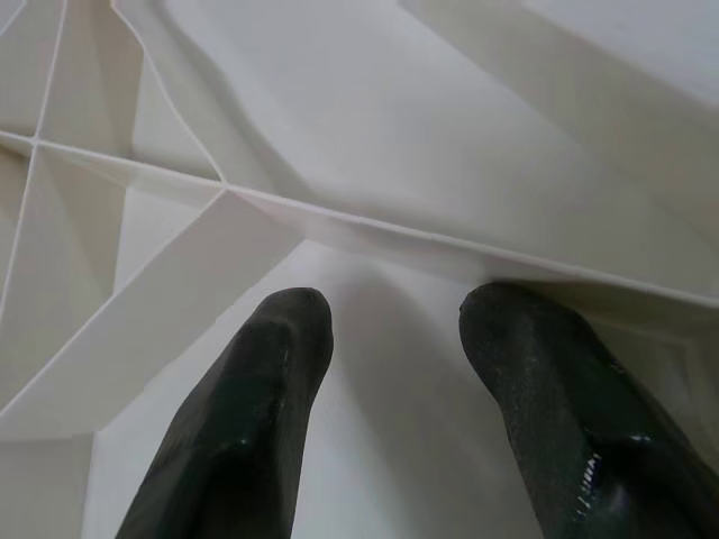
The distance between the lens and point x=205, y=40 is 0.17 m.
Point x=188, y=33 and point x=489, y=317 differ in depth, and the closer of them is point x=489, y=317.
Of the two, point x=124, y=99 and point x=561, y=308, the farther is point x=124, y=99.
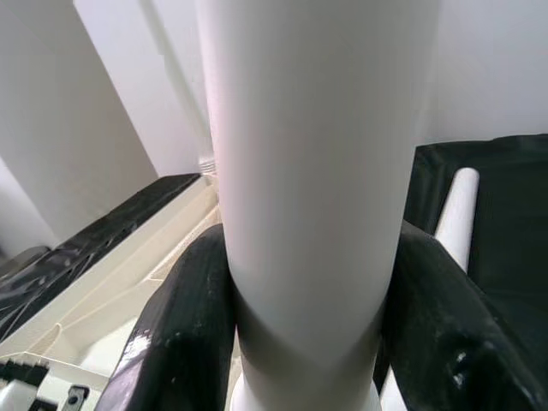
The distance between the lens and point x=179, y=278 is 0.06 m.
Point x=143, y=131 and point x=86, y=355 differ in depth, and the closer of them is point x=86, y=355.
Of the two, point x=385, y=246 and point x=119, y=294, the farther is point x=119, y=294.
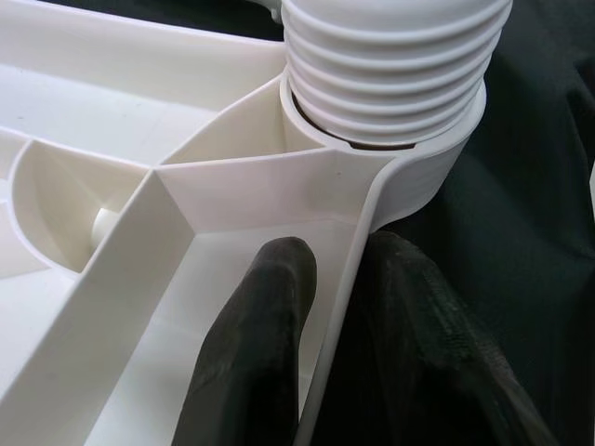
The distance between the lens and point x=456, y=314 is 0.06 m.
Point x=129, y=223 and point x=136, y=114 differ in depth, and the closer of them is point x=129, y=223.
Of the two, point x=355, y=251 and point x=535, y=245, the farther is point x=535, y=245.
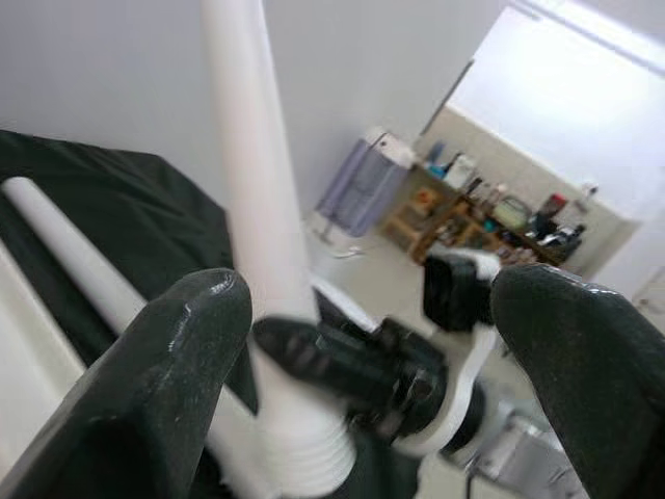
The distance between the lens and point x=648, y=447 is 0.06 m.
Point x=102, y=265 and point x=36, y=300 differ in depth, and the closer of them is point x=36, y=300.
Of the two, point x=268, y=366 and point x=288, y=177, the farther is point x=288, y=177.
